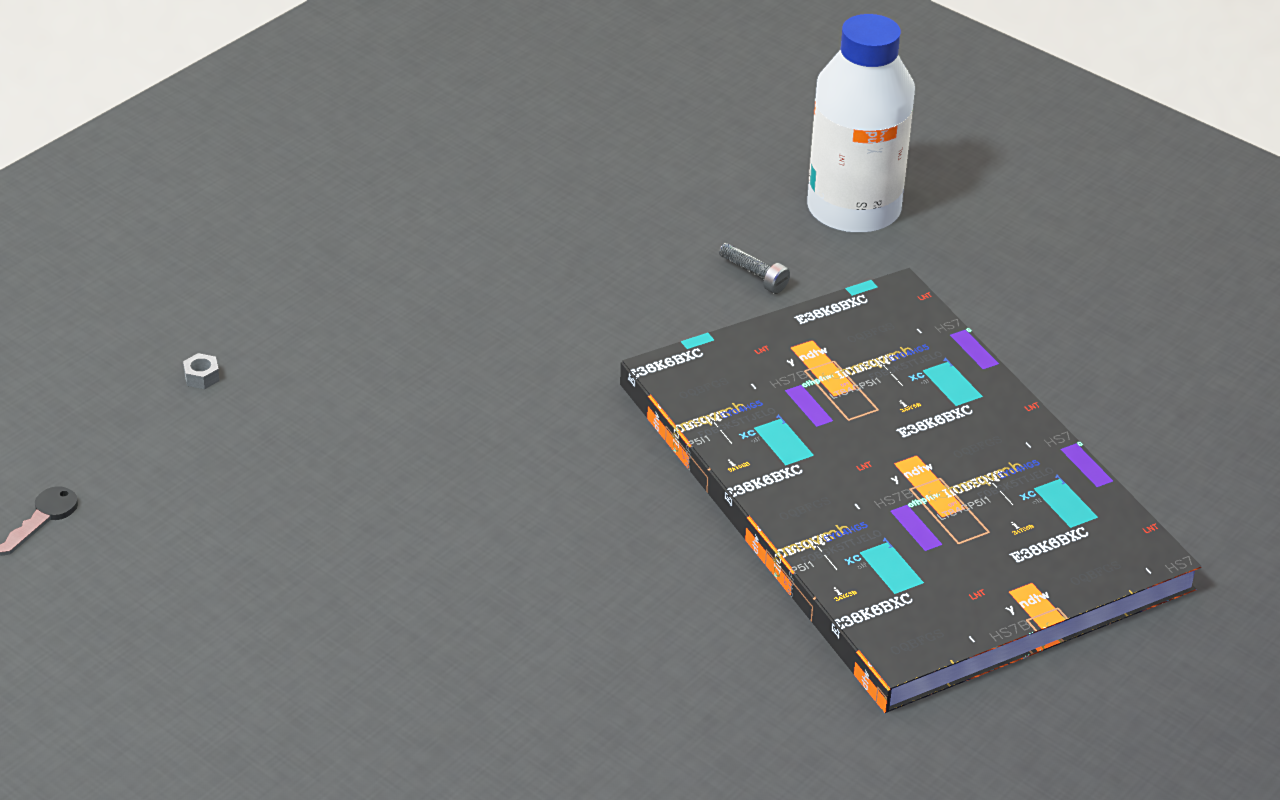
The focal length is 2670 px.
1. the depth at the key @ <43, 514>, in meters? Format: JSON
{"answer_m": 1.24}
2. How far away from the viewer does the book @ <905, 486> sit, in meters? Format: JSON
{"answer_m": 1.25}
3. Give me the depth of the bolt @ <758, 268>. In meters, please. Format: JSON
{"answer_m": 1.39}
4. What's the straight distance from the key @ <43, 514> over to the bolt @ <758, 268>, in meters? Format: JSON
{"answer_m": 0.39}
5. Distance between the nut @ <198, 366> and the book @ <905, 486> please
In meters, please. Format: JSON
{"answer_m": 0.36}
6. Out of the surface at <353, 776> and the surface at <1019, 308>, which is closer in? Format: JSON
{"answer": "surface at <353, 776>"}
